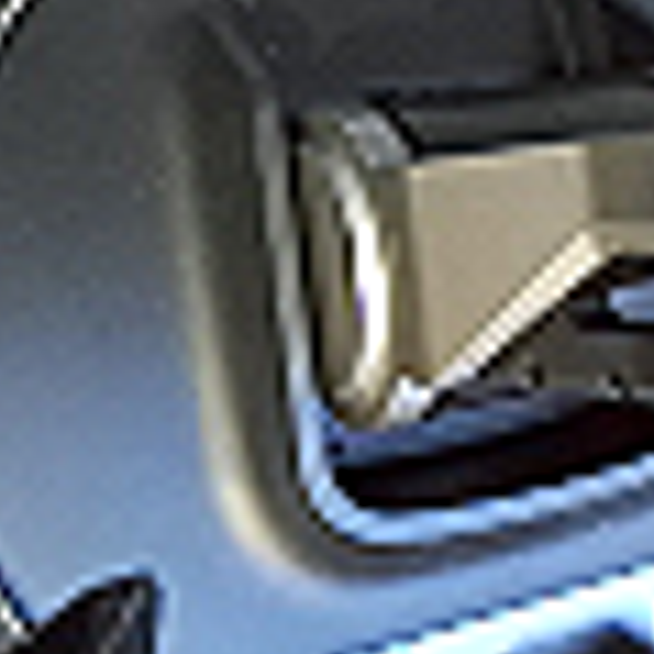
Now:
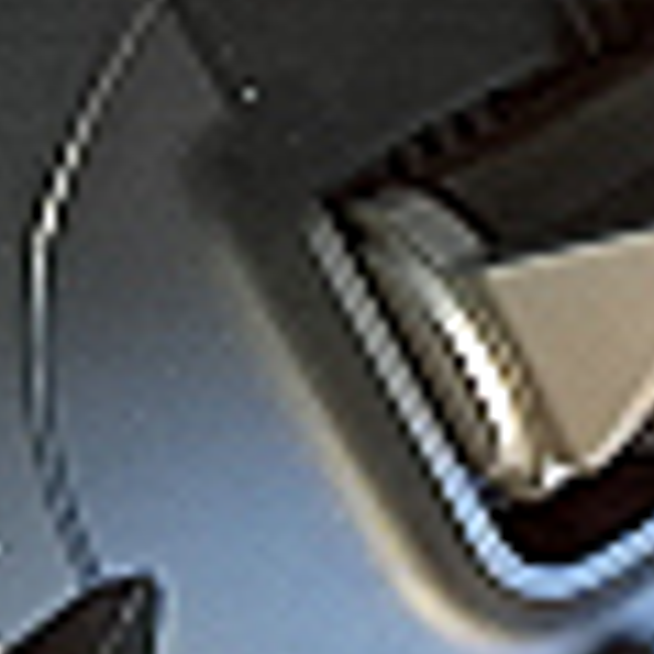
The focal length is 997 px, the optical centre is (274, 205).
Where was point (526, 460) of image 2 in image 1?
[379, 381]
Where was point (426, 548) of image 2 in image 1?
[254, 451]
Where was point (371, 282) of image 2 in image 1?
[295, 181]
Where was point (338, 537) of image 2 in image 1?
[176, 412]
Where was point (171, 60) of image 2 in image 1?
out of view
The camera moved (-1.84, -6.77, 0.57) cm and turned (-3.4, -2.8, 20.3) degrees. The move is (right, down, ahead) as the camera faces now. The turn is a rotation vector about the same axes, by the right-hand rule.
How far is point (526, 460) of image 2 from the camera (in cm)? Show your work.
Same point in image 1: (379, 381)
Lens distortion: small
Without the rotation = (379, 381) rotated by (3.4, 2.8, -20.3) degrees = (471, 267)
Parallax in y = 267 - 460 = -193 px
Pixels from centre = 267 - 205 = 62 px
Depth = (focal length * move down - pixels from centre * move ahead) / parallax = (997 * (-6.77) - 62 * 0.57) / (-193) = (-6749.69 - 35.34) / (-193) = -6785.03 / (-193) = 35.2 cm
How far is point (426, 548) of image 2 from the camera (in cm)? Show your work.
Same point in image 1: (254, 451)
Lens distortion: small
Without the rotation = (254, 451) rotated by (3.4, 2.8, -20.3) degrees = (377, 374)
Parallax in y = 374 - 548 = -174 px
Pixels from centre = 374 - 205 = 169 px
Depth = (focal length * move down - pixels from centre * move ahead) / parallax = (997 * (-6.77) - 169 * 0.57) / (-174) = (-6749.69 - 96.33) / (-174) = -6846.02 / (-174) = 39.3 cm
